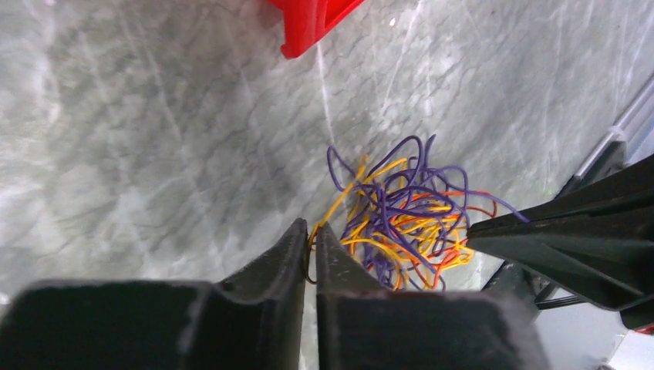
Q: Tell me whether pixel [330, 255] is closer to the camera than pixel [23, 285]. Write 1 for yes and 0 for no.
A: 1
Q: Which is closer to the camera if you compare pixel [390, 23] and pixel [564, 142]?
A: pixel [390, 23]
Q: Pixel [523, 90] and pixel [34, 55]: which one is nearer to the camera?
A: pixel [34, 55]
